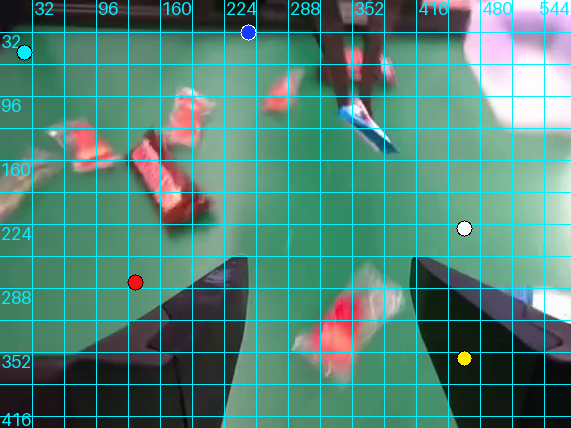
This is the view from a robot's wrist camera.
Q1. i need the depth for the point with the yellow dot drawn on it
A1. 7.9cm.

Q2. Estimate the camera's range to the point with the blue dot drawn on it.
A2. 50.1cm.

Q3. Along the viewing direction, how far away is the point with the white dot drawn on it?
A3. 31.0cm.

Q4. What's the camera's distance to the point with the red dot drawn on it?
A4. 26.6cm.

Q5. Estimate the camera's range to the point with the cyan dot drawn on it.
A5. 44.2cm.

